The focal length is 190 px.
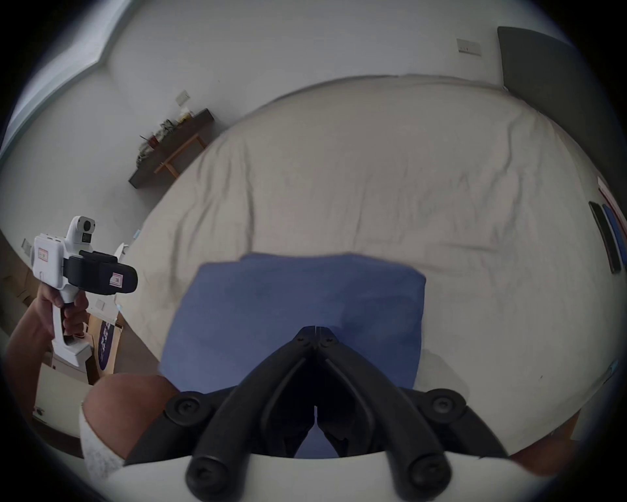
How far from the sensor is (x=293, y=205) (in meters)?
0.257

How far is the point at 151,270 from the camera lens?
0.331 meters

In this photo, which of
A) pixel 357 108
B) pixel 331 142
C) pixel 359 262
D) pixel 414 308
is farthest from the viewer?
pixel 357 108

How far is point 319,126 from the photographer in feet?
1.350

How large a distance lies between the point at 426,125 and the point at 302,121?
1.230 feet

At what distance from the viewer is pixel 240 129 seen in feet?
2.578

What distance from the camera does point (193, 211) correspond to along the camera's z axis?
1.282ft

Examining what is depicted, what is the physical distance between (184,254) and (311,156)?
12.06 inches

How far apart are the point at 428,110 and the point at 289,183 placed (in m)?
0.413

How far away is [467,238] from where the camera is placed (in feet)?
0.474

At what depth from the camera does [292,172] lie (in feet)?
1.023

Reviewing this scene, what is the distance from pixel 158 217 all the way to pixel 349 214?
2.270 feet

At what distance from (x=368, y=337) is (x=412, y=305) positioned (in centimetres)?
4.4

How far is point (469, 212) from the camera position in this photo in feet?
0.515

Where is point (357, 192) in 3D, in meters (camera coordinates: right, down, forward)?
(0.058, -0.075, 0.228)

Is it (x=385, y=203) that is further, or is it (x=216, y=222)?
(x=216, y=222)

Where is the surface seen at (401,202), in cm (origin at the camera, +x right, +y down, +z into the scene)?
(10.3, -5.7, 19.6)

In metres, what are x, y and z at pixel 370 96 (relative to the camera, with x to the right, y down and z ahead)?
(0.203, -0.542, 0.484)

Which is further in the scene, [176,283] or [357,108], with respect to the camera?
[357,108]

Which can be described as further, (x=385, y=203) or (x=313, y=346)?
(x=385, y=203)

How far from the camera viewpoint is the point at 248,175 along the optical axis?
0.374m

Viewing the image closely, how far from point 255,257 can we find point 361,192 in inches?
6.17

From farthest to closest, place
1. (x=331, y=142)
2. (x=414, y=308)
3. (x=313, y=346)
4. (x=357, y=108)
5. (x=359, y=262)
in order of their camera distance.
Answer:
(x=357, y=108)
(x=331, y=142)
(x=359, y=262)
(x=414, y=308)
(x=313, y=346)
